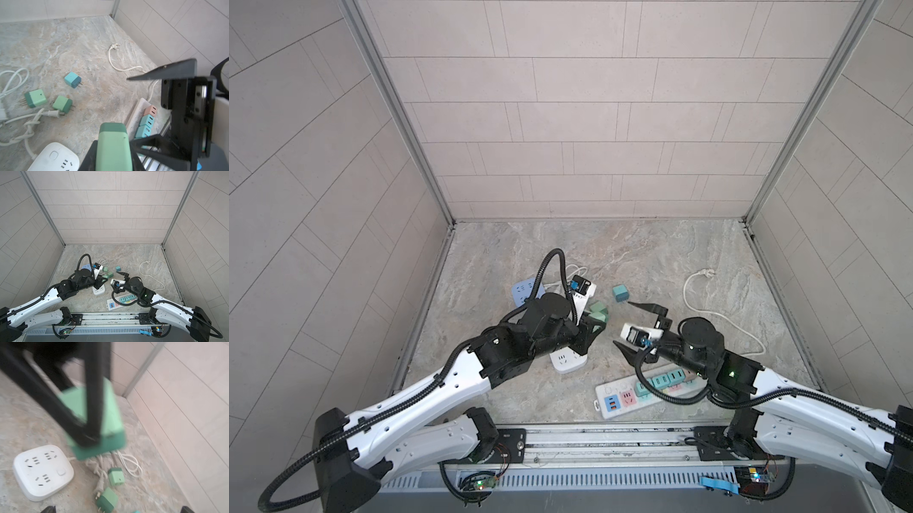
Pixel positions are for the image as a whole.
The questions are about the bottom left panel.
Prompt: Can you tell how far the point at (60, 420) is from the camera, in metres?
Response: 0.079 m

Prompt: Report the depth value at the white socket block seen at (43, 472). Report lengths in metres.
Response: 0.250 m

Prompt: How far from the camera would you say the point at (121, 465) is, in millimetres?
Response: 428 mm

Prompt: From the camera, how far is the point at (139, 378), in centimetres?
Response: 83.7 cm

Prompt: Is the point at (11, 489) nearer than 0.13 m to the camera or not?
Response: no

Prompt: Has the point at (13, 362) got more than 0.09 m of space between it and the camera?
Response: no

